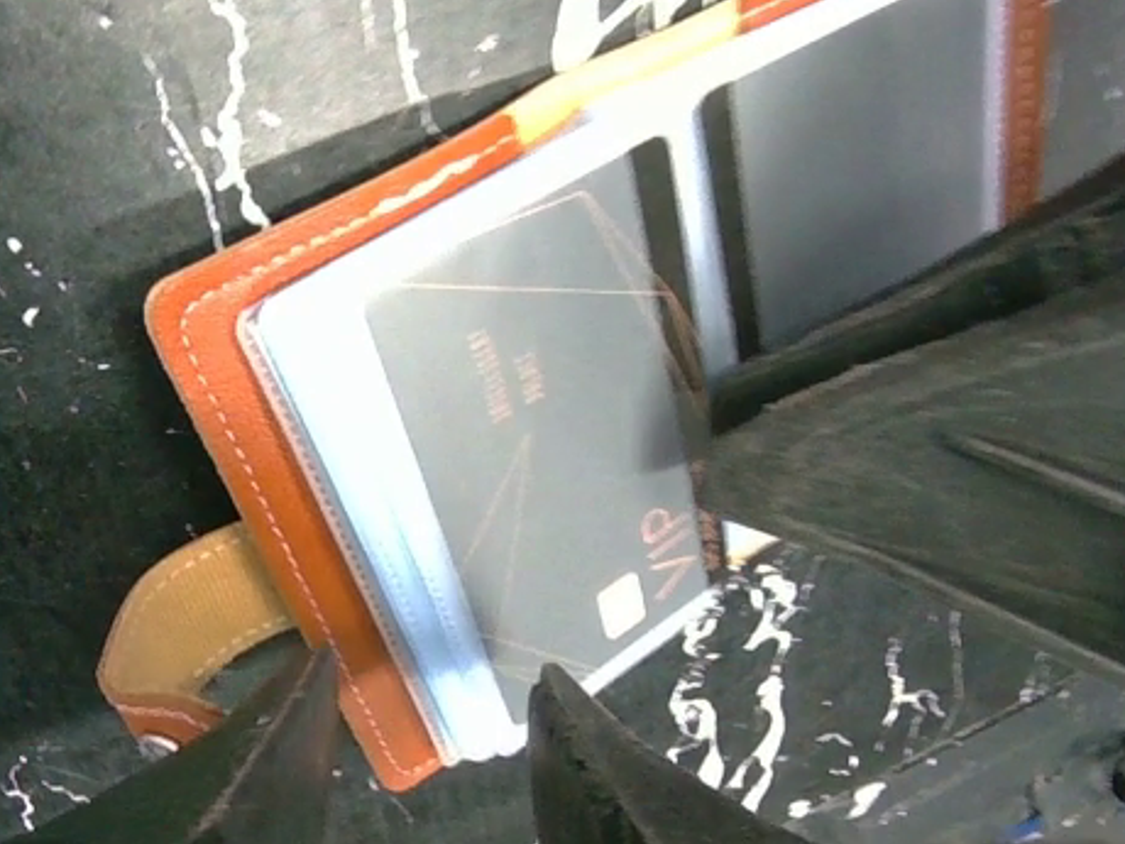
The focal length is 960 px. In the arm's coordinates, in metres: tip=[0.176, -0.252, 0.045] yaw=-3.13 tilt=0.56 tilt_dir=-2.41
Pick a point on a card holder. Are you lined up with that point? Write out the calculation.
Card holder: at (258, 576)
Spot straight below the gripper: (404, 647)
Error right in the image ≈ -0.020 m
Error up in the image ≈ 0.013 m
Image right, in the arm's axes = (cos(yaw), sin(yaw)) = (cos(-3.13), sin(-3.13)) = (-1.000, -0.012)
Image up, in the arm's axes = (-sin(yaw), cos(yaw)) = (0.012, -1.000)
Move = error right × image right + error up × image up = -0.020 × (-1.000, -0.012) + 0.013 × (0.012, -1.000) = (0.020, -0.013) m
Goal = tip + move = (0.176, -0.252) + (0.020, -0.013) = (0.196, -0.265) m
Length of the move = √(0.020² + (-0.013)²) = 0.024 m
Lined up (within 0.02 m)? 0.024 ≥ 0.02, so no
